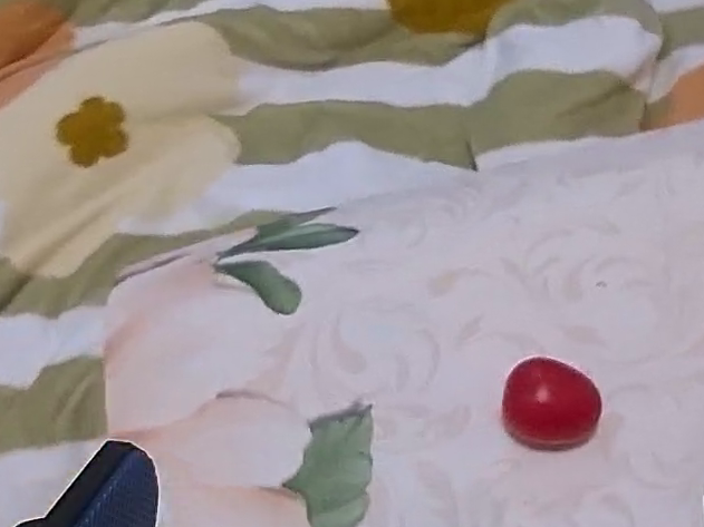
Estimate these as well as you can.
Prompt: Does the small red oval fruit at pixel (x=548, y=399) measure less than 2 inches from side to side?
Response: yep

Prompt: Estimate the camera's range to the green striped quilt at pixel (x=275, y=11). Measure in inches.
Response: 24.3 inches

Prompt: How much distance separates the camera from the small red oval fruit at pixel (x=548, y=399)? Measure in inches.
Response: 9.0 inches

